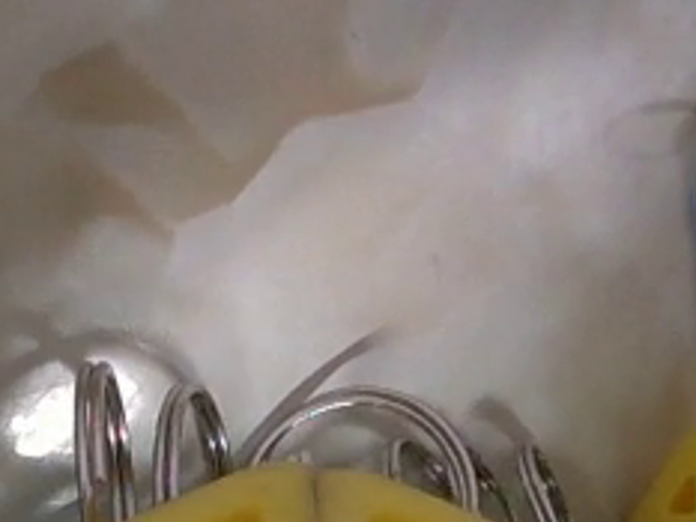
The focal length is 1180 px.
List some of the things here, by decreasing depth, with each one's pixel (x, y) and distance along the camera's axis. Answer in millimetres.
1. metal ring: [440, 439]; 141 mm
2. metal ring: [183, 404]; 118 mm

